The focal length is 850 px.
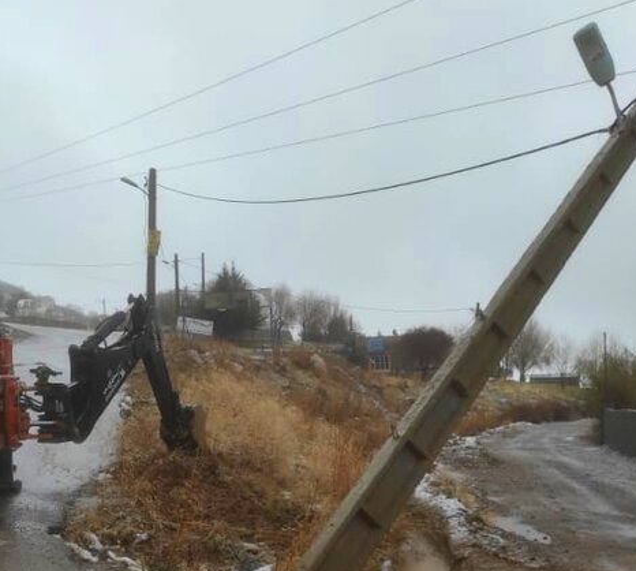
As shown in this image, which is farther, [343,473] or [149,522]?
[343,473]

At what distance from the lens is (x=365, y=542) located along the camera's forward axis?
7.55 meters

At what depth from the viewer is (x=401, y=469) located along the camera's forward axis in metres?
7.93

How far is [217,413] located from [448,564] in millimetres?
6205

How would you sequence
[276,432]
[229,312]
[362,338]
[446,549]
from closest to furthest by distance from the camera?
[446,549] → [276,432] → [229,312] → [362,338]

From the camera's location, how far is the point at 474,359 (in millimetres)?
8476

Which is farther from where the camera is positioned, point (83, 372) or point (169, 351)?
point (169, 351)

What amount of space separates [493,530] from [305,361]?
82.1ft

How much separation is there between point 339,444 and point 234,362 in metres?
15.6

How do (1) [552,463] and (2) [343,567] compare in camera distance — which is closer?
(2) [343,567]

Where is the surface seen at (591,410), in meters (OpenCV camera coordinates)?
(12.71, 5.80, 39.21)

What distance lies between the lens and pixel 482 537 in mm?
12221

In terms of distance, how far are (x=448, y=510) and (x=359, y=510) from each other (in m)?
6.99

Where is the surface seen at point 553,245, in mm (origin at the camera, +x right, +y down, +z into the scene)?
(2509, -428, 8988)

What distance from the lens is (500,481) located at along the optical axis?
68.2ft

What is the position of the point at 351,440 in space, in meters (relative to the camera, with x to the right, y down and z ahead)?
(0.69, 3.19, 17.44)

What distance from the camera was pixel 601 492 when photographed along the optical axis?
1817 centimetres

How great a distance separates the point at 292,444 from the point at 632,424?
1677 centimetres

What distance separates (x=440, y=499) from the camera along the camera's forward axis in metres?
15.2

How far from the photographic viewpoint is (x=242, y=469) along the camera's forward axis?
11.3 meters

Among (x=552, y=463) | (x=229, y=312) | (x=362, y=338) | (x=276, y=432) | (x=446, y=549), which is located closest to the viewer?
(x=446, y=549)

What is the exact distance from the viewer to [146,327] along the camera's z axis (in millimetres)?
9712

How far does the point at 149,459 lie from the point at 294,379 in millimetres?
23445
